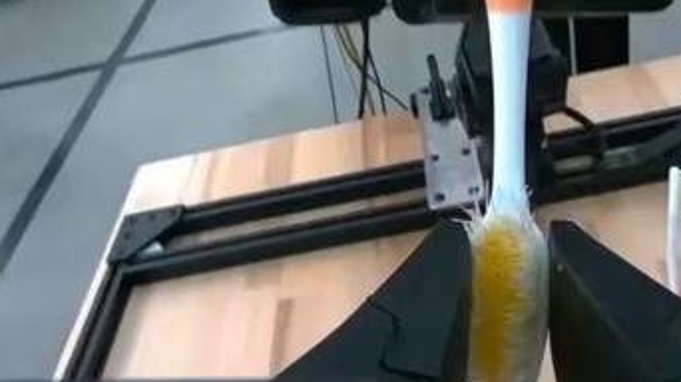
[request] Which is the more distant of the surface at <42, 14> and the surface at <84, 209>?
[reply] My answer is the surface at <42, 14>.
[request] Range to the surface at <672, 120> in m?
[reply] 0.55 m or so.
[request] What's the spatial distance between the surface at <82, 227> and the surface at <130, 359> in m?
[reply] Approximately 1.71 m.
